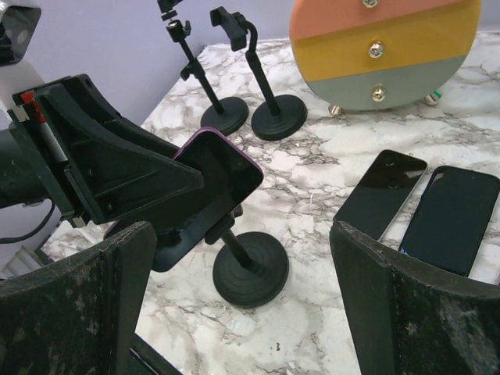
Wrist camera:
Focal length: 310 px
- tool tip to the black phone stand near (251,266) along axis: 11.6 cm.
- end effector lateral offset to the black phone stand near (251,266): Right: 0.5 cm.
